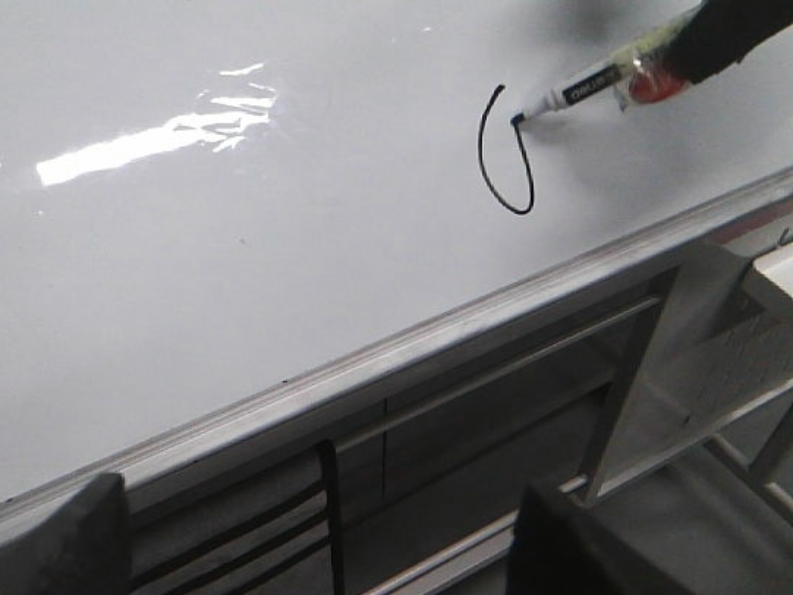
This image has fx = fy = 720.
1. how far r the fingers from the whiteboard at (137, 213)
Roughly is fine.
239 millimeters
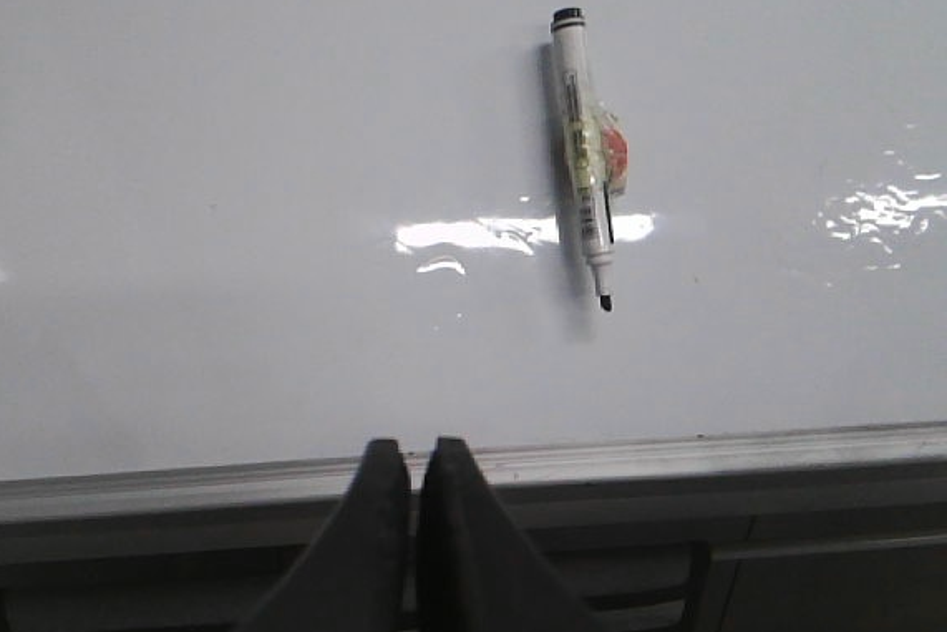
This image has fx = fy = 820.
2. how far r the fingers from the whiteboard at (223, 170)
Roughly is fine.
278 millimeters
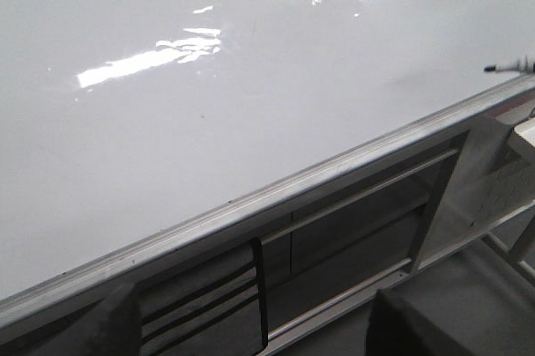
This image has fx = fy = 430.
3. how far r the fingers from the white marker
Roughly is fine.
289 millimeters
